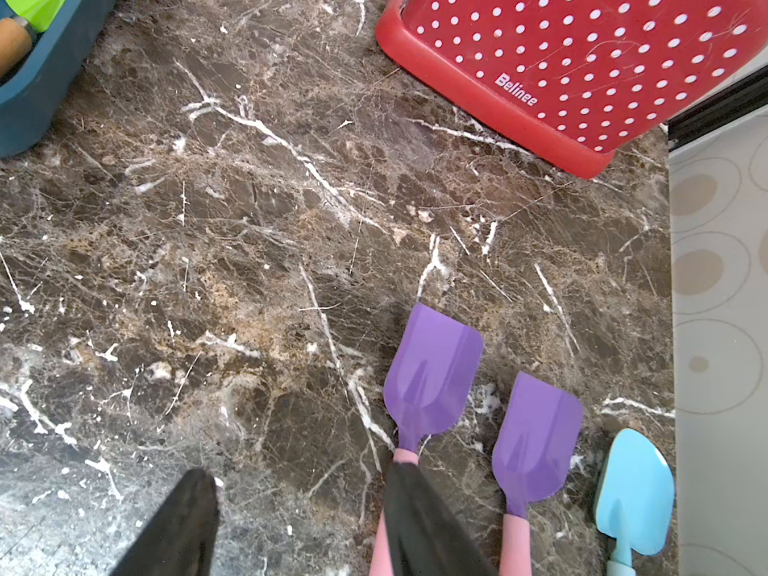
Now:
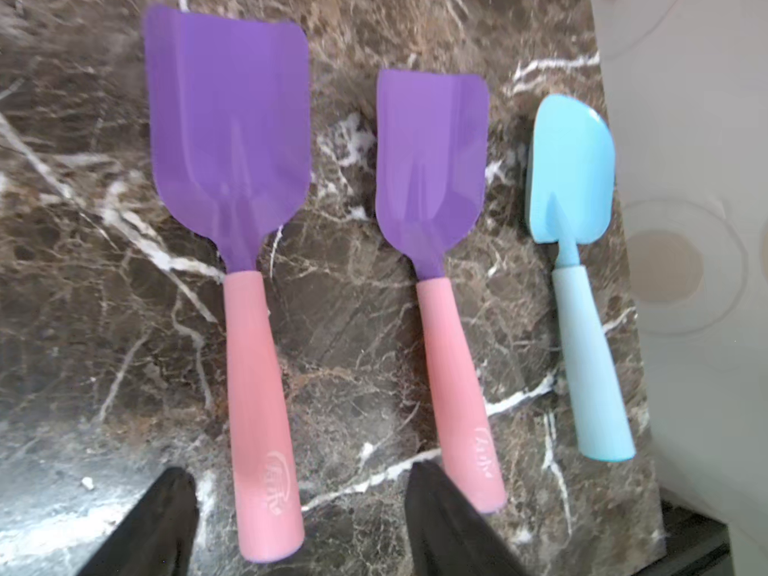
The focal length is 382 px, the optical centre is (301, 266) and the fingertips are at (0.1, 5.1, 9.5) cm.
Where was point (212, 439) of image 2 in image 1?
[355, 545]
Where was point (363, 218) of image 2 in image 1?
[480, 451]
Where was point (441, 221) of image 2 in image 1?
[531, 478]
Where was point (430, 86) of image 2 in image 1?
[546, 390]
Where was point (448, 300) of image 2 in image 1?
[524, 538]
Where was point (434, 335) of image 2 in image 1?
[508, 558]
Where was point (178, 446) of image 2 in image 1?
[337, 538]
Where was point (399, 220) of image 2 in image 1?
[504, 465]
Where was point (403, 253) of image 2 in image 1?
[500, 488]
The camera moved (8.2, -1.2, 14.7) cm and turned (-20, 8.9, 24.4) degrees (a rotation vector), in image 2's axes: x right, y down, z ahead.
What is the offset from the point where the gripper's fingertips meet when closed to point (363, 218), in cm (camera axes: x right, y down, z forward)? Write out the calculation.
Match in image 1: (480, 451)
Lens distortion: small, but non-square pixels can throw off triangulation
Depth ~ 20.2 cm
Right of the camera = (x - centre x) * depth / focal length = (363 - 301) * 20.2 / 382 = 3.3 cm
Down from the camera = (y - centre y) * depth / focal length = (218 - 266) * 20.2 / 382 = -2.5 cm
From the fingertips = (right, down, depth) - fingertips = (3.3, -2.5, 20.2) - (0.1, 5.1, 9.5) = (3.2, -7.6, 10.7) cm
Would closing now pinch that exact spot? no
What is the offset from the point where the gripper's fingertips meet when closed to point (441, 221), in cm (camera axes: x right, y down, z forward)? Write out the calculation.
Match in image 1: (531, 478)
Lens distortion: small, but non-square pixels can throw off triangulation
Depth ~ 20.1 cm
Right of the camera ~ 7.3 cm
Down from the camera ~ -2.2 cm
From the fingertips = (right, down, depth) - fingertips = (7.3, -2.2, 20.1) - (0.1, 5.1, 9.5) = (7.2, -7.3, 10.6) cm
Would closing now pinch that exact spot? no
